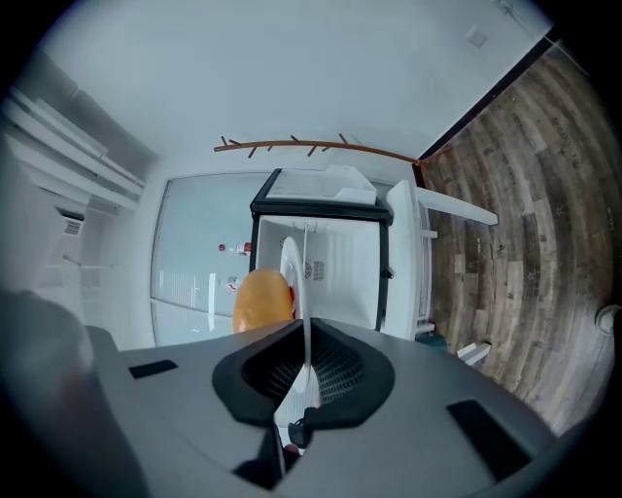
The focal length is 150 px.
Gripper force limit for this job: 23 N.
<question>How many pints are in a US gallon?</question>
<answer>There are 8 pints in a US gallon.</answer>
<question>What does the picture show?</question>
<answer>A fisheye view from a gripper shows an open white bin with a dark rim, a rounded orange object, a pale tabletop and a wood-look floor.</answer>
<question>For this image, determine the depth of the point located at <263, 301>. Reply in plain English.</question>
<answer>The depth is 12.3 centimetres.</answer>
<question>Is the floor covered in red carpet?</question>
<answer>No, it has a wood-plank look.</answer>
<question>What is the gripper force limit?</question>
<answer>23 N</answer>
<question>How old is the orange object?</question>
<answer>Can't tell from a photo.</answer>
